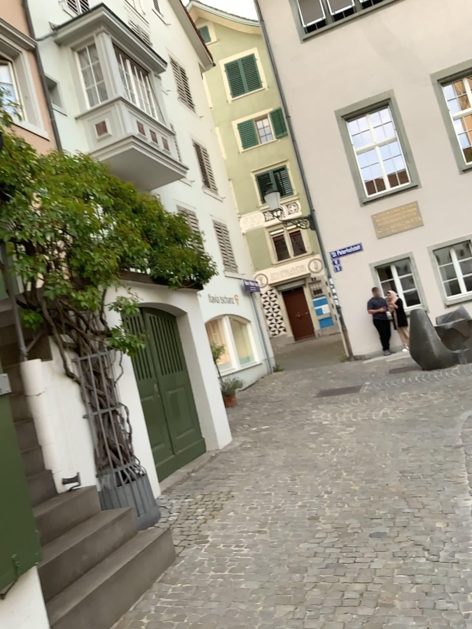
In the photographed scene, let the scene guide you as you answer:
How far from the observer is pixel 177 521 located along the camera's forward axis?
431 cm

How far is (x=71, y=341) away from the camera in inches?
170

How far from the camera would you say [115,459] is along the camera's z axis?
14.5 feet

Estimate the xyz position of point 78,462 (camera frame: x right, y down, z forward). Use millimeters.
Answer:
(-1258, 1187, 4199)

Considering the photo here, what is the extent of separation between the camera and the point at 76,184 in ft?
14.6

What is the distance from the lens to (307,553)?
3.39 m

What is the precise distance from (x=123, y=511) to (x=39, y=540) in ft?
2.59

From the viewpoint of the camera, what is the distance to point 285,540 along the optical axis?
3.63 m

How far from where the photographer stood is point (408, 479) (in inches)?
175

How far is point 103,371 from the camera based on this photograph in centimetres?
458

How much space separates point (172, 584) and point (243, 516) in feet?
3.45

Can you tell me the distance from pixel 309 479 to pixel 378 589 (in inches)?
80.8

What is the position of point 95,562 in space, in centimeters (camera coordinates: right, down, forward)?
(-85, 150, 317)

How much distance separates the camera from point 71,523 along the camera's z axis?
11.0 feet

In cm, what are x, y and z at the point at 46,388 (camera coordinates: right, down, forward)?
(-145, 58, 402)
